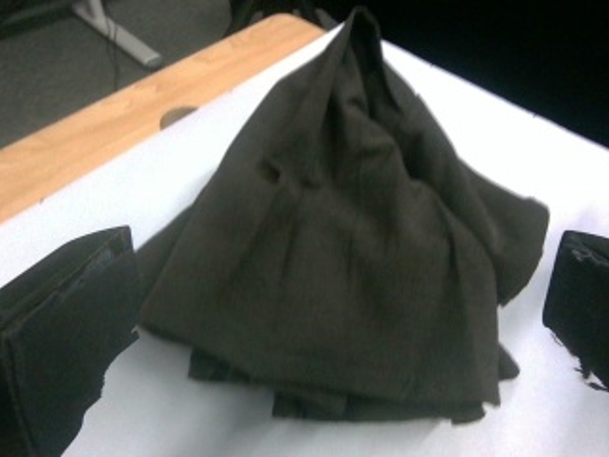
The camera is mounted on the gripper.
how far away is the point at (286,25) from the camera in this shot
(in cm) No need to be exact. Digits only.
54
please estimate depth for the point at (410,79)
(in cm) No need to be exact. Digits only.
45
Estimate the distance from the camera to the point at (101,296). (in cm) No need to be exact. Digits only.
7
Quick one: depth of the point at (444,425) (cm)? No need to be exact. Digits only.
25
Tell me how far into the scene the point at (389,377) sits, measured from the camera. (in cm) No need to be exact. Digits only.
18
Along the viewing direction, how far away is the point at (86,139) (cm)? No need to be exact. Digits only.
39
